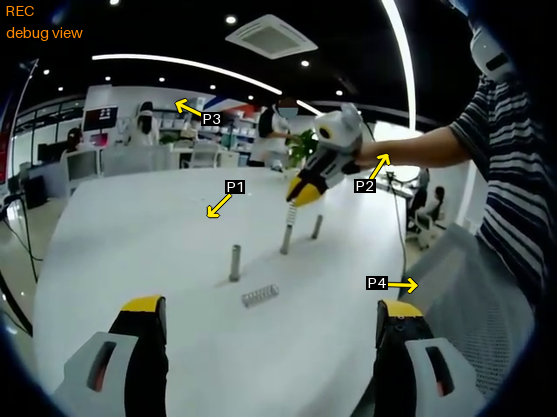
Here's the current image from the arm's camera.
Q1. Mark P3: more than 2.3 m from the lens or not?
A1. Yep

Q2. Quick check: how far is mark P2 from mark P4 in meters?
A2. 0.276

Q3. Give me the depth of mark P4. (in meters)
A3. 0.285

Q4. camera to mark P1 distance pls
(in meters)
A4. 0.464

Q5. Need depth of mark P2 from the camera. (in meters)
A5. 0.293

